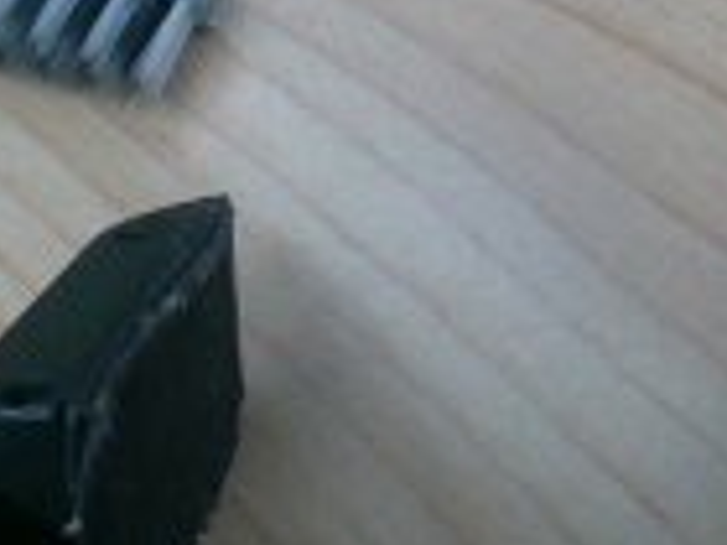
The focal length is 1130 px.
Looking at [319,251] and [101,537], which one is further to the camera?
[319,251]

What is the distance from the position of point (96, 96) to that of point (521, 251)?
0.162 feet

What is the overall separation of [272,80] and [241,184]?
0.044 feet

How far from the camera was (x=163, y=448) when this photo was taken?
0.227ft

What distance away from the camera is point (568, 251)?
111mm

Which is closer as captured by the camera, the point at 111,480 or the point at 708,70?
the point at 111,480

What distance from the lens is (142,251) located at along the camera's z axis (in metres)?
0.078

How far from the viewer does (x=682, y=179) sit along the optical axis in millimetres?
113

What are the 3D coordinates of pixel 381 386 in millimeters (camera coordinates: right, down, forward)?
(2, 11, 106)

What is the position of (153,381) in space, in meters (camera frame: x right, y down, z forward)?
(-0.012, 0.006, 0.068)

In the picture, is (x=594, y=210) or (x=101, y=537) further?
(x=594, y=210)

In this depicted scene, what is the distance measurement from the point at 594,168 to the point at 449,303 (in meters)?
0.021

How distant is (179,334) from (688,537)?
0.051 meters

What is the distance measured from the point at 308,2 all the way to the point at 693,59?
44 mm

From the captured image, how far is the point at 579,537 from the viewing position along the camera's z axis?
98mm

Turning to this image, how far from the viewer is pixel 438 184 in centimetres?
11.6

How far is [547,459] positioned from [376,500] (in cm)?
1.6

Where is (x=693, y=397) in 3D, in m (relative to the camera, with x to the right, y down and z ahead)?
(0.031, 0.012, 0.103)

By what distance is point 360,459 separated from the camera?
0.103m

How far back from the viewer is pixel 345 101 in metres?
0.121

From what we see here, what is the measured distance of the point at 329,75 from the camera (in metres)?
0.123
